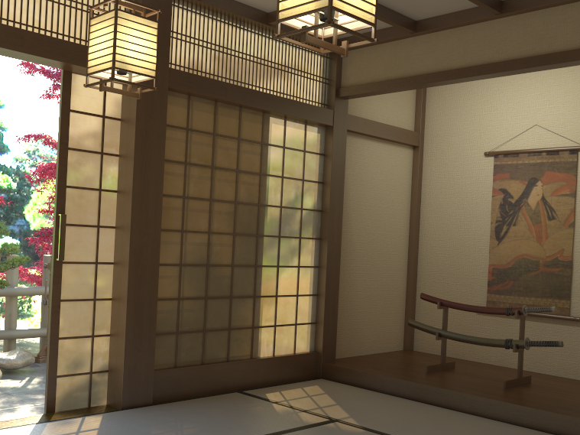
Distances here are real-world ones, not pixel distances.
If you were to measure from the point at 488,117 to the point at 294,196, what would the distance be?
2153mm

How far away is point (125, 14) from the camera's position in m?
2.82

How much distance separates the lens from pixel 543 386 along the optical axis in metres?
5.47

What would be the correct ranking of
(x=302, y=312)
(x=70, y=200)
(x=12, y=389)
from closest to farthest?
(x=70, y=200) < (x=12, y=389) < (x=302, y=312)

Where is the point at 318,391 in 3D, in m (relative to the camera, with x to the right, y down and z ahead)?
(0.22, 1.39, 5.37)

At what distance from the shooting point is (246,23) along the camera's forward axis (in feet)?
17.7

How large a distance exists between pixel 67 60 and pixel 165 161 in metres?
1.00

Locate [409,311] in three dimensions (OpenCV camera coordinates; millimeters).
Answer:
(1217, 963, 6970)

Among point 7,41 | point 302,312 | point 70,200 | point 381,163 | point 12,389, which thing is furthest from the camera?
point 381,163

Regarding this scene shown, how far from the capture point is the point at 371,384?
5597 millimetres

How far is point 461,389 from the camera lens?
16.9 feet

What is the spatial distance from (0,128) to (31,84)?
854 mm

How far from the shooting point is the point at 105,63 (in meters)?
2.83

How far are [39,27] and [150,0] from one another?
32.5 inches

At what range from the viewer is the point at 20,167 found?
10.3m

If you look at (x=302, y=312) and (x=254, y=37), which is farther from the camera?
(x=302, y=312)

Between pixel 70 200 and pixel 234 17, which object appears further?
pixel 234 17

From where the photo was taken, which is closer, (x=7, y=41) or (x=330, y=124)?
(x=7, y=41)

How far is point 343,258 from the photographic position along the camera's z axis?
20.6 feet

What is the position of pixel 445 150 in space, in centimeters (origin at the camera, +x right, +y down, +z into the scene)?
(156, -66, 689)

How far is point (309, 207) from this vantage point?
5950 mm

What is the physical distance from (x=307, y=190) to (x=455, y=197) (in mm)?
1700

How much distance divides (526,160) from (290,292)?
248cm
